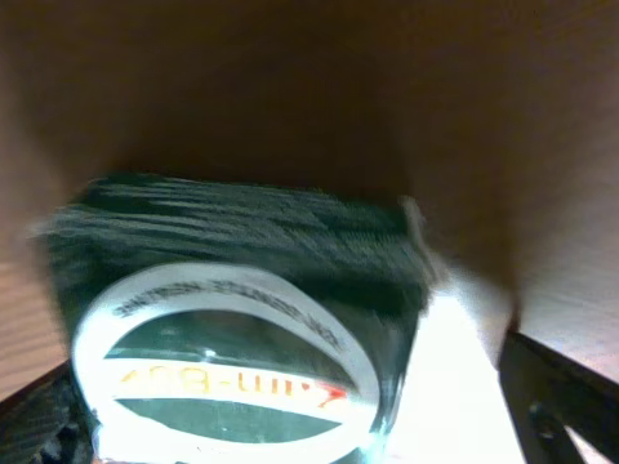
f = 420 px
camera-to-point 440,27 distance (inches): 3
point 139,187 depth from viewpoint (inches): 3
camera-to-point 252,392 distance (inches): 3
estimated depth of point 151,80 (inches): 3
